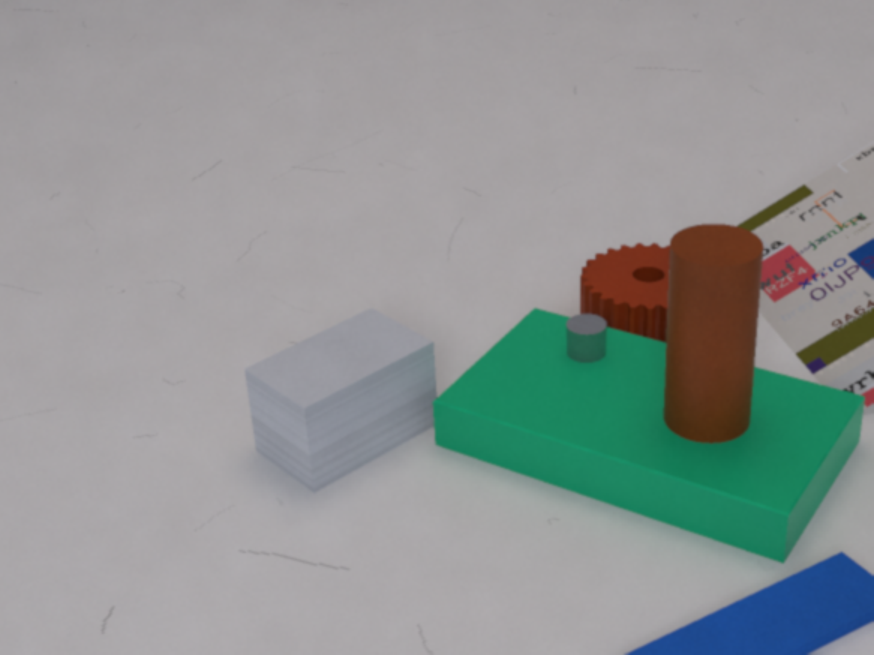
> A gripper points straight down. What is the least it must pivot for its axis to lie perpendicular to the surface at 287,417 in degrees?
90°
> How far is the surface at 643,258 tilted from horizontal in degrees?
0°
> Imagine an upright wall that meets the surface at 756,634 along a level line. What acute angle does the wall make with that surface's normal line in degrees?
0°
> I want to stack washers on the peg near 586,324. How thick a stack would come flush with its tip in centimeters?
0.8cm
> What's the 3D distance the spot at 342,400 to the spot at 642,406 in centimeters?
7.0cm
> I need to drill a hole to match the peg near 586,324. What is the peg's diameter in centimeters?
1.0cm
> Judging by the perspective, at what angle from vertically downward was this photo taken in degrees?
59°
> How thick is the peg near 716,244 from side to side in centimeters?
2.0cm
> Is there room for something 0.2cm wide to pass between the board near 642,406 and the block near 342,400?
yep
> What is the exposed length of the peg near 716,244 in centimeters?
4.5cm
